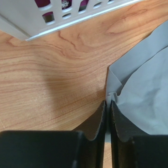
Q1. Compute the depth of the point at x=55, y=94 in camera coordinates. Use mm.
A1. 145 mm

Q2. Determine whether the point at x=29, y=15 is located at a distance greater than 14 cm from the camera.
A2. nope

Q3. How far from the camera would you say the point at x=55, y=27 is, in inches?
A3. 5.1 in

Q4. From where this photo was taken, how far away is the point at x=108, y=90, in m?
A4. 0.149 m

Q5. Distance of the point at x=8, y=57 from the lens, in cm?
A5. 13.6 cm

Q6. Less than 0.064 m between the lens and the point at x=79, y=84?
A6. nope

